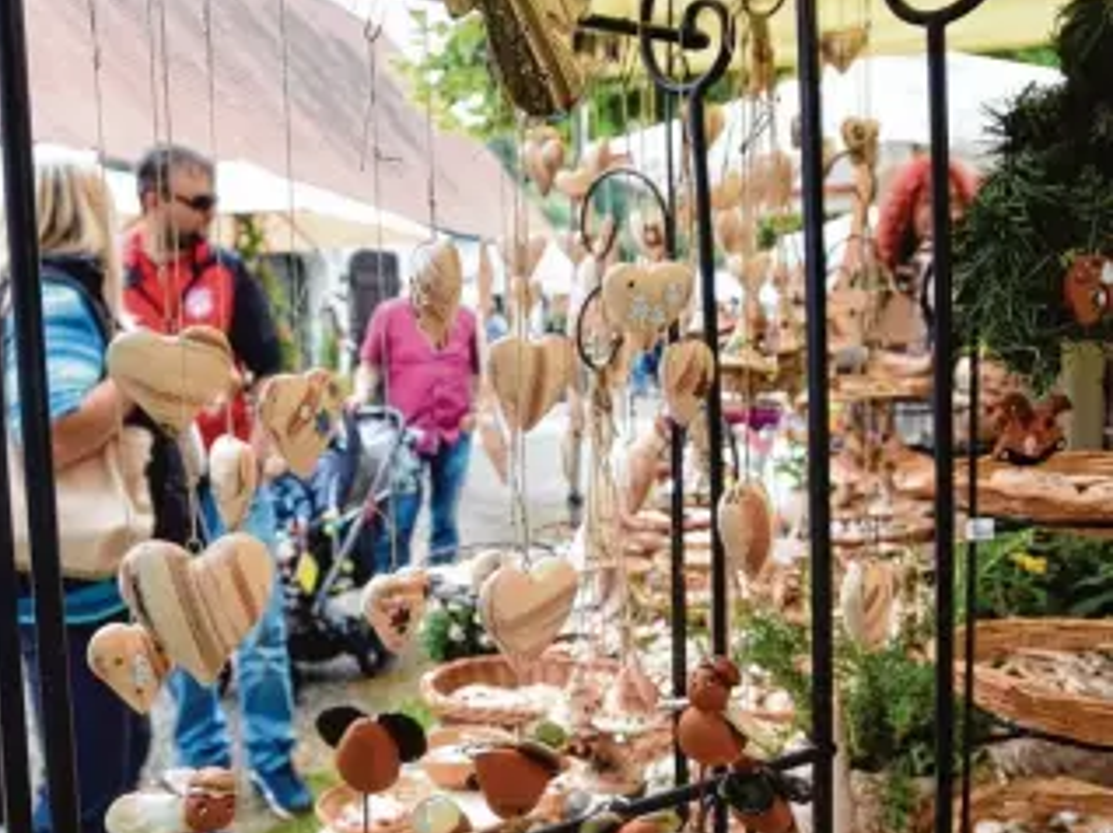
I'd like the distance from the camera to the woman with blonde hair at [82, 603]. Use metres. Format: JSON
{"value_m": 2.83}
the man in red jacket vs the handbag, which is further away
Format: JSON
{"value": "man in red jacket"}
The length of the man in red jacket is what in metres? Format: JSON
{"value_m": 1.54}
